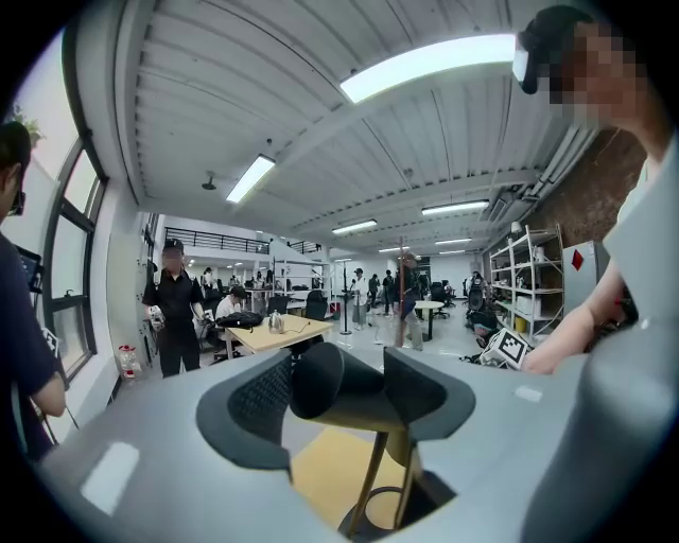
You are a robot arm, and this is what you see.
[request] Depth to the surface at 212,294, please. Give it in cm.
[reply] About 203.4 centimeters.
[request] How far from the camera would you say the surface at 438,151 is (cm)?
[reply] About 158.1 centimeters.
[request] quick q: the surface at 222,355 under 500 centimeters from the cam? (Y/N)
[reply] Y.
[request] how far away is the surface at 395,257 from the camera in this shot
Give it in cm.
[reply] About 508.8 centimeters.
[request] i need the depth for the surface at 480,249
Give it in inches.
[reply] About 176.1 inches.
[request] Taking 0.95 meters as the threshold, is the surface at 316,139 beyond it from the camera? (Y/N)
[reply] Y.
